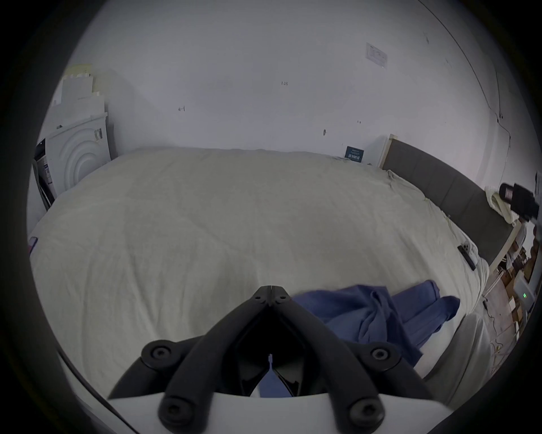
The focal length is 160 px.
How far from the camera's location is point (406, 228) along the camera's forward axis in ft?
1.439

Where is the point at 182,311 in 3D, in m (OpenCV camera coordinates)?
(-0.127, 0.133, 0.180)

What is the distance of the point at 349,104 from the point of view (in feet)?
2.889

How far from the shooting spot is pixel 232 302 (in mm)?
208

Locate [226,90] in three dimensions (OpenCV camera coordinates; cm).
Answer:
(-27.7, -78.3, 76.1)

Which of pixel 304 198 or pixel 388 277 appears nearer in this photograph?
pixel 388 277

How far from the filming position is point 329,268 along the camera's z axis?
285mm

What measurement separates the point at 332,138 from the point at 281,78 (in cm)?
55.9

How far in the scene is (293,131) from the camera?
0.978 metres

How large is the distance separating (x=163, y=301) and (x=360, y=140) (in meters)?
1.441

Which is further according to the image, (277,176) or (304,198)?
(277,176)

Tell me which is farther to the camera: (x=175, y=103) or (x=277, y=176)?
(x=175, y=103)

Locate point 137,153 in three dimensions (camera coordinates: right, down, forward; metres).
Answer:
(-0.835, -0.400, 0.719)

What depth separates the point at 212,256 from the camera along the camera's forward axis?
0.876 ft

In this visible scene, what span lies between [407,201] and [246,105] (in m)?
1.074

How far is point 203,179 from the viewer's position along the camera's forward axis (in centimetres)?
50.0

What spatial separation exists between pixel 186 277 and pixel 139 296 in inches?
3.46

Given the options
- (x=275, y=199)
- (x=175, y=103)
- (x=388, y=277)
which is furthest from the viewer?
(x=175, y=103)

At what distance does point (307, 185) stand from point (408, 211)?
18.97 inches

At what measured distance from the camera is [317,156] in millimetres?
982

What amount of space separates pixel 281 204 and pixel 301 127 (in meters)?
0.807

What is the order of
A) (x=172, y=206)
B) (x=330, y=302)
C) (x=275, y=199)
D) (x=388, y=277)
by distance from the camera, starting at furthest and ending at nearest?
(x=275, y=199)
(x=172, y=206)
(x=388, y=277)
(x=330, y=302)

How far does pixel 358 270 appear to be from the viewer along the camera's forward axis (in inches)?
11.25
